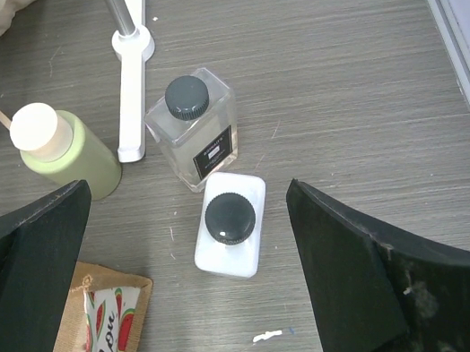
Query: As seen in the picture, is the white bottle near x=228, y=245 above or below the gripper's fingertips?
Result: Below
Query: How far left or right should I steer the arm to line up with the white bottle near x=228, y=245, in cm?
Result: Right: 2.7 cm
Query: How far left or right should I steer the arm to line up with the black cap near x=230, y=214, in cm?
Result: Right: 2.8 cm
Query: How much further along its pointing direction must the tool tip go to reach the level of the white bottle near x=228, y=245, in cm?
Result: Approx. 2.3 cm
